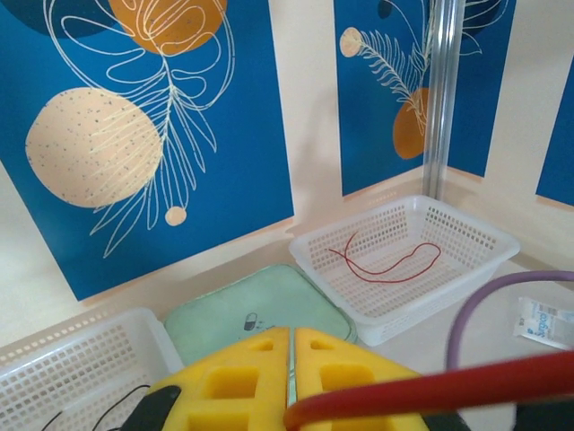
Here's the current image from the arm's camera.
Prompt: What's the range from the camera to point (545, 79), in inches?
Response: 24.4 in

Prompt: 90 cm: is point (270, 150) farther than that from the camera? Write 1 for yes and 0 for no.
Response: 0

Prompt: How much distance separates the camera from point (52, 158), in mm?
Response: 478 mm

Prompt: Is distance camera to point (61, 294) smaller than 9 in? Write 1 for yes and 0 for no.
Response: 0

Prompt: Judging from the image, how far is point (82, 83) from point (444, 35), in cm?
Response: 68.0 cm

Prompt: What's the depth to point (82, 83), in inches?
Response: 18.2 in

